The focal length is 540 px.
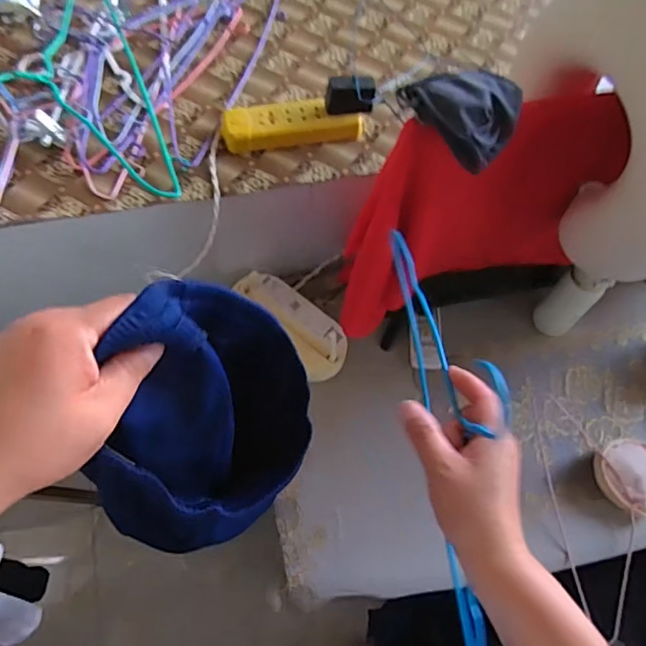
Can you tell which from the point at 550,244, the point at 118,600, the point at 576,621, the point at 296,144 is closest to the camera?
the point at 576,621

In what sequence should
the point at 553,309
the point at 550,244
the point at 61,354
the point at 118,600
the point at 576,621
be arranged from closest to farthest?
the point at 61,354, the point at 576,621, the point at 550,244, the point at 553,309, the point at 118,600

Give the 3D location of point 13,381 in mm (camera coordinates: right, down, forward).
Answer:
(-134, 26, 237)

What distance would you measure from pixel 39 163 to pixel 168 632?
78.69 inches

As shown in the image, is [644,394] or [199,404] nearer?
[199,404]

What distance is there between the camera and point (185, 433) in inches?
13.51

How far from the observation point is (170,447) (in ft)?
1.134

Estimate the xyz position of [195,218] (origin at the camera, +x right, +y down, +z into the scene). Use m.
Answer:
(-0.180, -0.147, 0.780)

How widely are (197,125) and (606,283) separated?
67.5 cm

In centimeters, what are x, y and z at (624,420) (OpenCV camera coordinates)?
(51.6, 16.8, 90.6)

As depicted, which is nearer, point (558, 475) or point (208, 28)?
point (558, 475)

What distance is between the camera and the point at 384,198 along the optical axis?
615 millimetres

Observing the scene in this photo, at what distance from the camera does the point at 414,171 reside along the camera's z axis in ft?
1.909

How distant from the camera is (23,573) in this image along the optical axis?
0.768 m

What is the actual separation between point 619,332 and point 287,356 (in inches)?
31.12

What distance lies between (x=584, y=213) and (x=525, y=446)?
406mm

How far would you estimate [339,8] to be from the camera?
38.77 inches

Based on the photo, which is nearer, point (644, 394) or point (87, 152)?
point (87, 152)

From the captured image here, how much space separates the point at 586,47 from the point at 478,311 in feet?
1.533

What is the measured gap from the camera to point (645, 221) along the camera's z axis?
0.555 m

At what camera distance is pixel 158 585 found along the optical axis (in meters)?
2.161

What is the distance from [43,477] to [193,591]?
224.3 cm

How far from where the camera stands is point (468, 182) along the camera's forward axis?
0.600 meters
